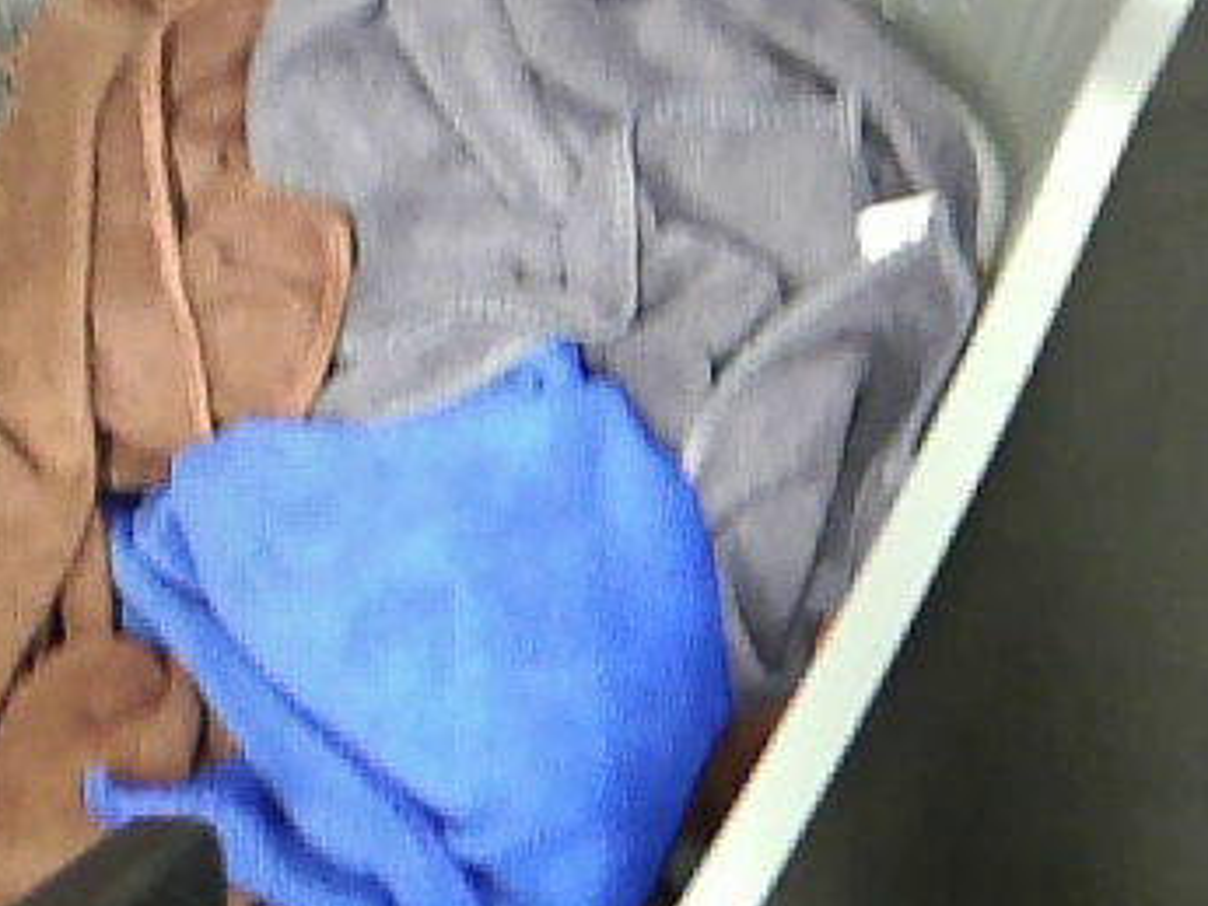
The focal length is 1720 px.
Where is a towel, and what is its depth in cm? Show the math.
Position in the image: (446, 617)
Edges: (275, 904), (584, 376)
Apparent span = √((584 - 275)² + (904 - 376)²) = 612 px
Real span ≈ 13.4 cm
Depth = focal length × real span / apparent span = 1720 × 13.4 / 612 = 37.7 cm
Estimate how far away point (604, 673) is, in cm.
37.7
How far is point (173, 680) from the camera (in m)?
0.392
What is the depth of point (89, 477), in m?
0.408
